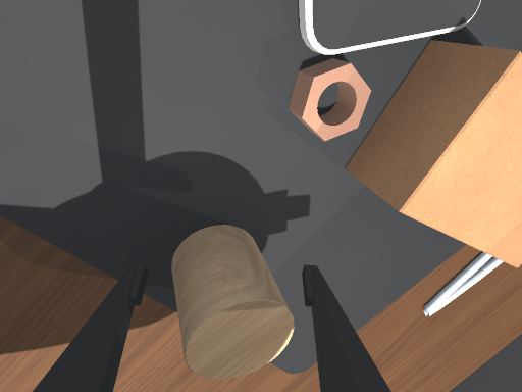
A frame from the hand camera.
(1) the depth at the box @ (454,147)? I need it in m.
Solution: 0.117 metres
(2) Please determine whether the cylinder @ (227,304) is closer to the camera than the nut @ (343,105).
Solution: yes
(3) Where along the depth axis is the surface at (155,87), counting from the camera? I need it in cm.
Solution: 11.4 centimetres
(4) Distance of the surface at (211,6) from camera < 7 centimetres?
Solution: no
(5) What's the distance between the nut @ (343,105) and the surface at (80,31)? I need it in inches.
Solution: 3.8 inches
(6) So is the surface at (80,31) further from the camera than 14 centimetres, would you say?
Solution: no
